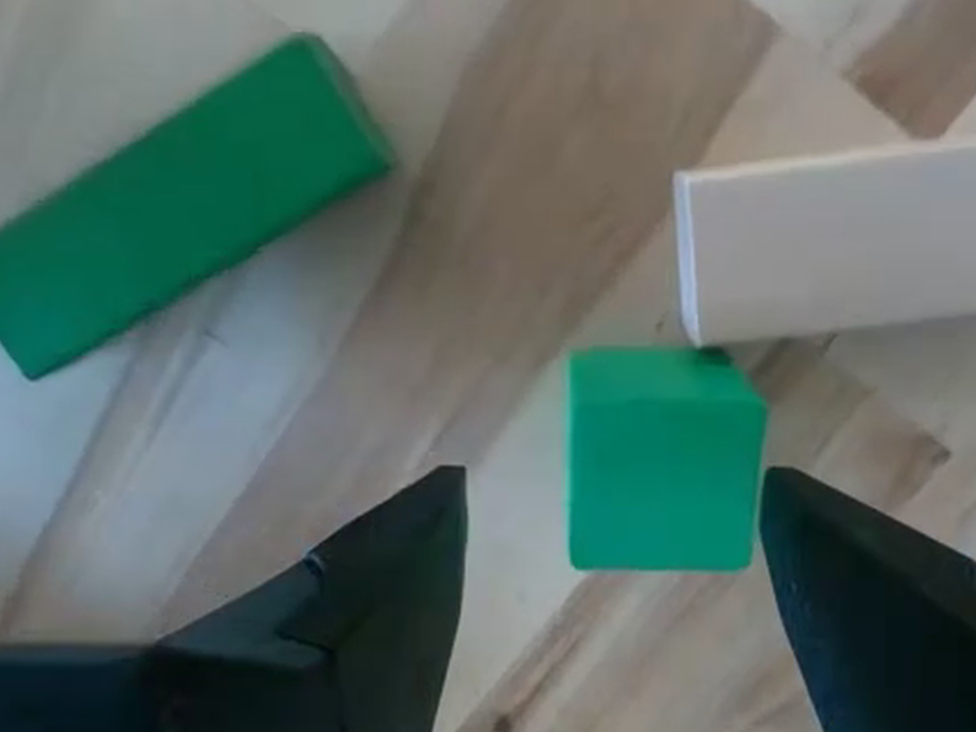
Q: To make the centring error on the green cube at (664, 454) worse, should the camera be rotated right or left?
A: left
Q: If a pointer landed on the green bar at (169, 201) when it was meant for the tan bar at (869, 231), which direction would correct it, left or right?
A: right
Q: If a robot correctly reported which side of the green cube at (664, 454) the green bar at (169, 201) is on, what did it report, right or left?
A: left
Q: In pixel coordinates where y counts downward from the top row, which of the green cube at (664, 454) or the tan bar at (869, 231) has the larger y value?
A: the green cube
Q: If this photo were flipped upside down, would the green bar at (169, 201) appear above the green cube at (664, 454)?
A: no
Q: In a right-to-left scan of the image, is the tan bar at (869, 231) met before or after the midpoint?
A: before
